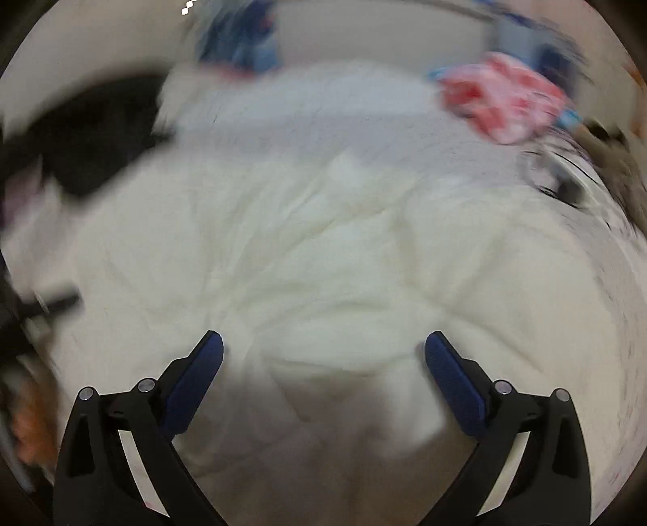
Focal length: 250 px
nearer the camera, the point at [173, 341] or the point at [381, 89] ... The point at [173, 341].
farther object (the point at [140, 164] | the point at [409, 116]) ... The point at [409, 116].
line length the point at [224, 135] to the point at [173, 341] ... 540 mm.
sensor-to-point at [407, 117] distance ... 510 mm.
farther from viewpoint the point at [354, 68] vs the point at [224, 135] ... The point at [354, 68].
